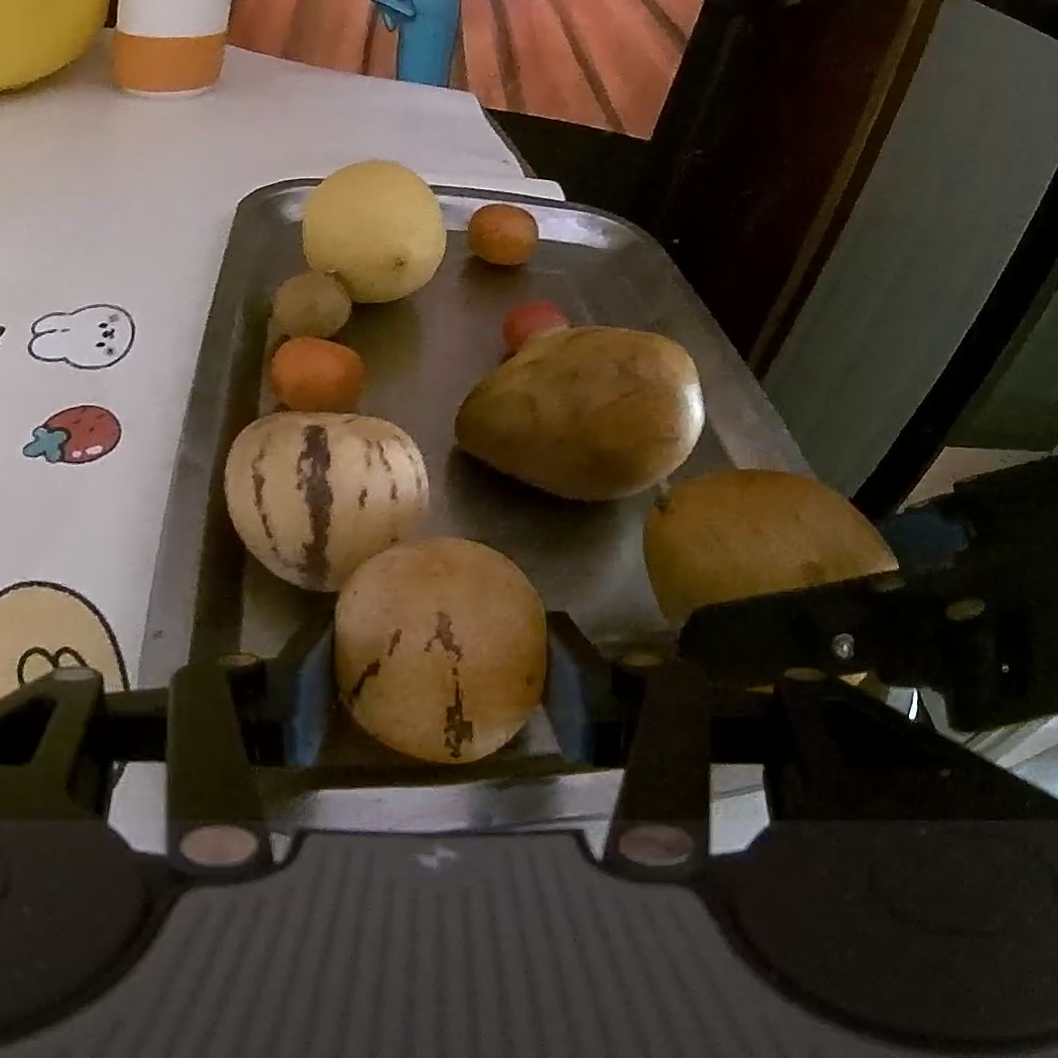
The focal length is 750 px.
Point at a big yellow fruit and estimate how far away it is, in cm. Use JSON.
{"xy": [372, 223], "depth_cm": 26.2}
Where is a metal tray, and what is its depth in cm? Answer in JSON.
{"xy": [429, 346], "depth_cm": 27.9}
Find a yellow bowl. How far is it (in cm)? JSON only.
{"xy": [9, 28], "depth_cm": 34.6}
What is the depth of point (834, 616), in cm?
11.7
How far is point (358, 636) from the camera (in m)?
0.137
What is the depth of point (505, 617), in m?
0.136
